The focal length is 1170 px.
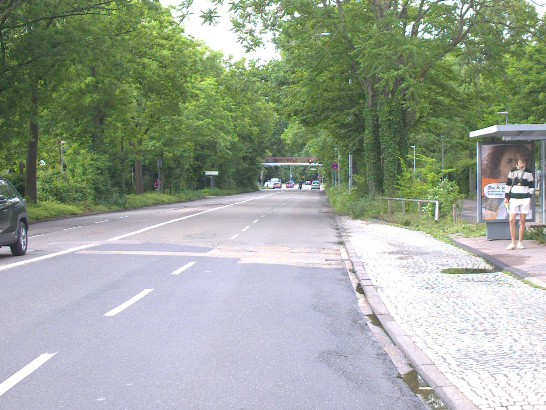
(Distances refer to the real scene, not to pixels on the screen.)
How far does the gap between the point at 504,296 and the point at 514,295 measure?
0.45 ft

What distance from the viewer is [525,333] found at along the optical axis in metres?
11.9

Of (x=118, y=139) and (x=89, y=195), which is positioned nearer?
(x=89, y=195)

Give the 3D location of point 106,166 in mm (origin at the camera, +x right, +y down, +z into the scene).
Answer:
(-9460, -2188, 66139)

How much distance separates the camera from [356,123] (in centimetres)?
5183

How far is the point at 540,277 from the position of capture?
18.2 m

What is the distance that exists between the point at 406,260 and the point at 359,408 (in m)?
15.2

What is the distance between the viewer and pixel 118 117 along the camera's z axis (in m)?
69.8

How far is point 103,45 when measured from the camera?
142 feet

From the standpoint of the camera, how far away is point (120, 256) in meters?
23.8

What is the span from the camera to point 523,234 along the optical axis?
23893mm

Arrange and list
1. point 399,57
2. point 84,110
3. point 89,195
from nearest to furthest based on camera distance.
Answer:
1. point 399,57
2. point 89,195
3. point 84,110

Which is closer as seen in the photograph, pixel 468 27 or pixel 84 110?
pixel 468 27

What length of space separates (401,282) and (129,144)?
59.8 metres

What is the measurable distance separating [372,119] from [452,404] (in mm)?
43415

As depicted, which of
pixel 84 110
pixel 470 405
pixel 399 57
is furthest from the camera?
pixel 84 110

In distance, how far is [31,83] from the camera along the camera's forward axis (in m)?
45.5

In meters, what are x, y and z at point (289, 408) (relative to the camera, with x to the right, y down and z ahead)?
(0.11, 1.39, 8.06)

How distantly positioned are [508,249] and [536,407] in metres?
16.5

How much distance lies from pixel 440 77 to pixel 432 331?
3913 centimetres

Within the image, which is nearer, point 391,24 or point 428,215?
point 428,215

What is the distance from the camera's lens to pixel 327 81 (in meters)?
49.0

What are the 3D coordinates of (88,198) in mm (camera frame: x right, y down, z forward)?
(-9551, -341, 60428)
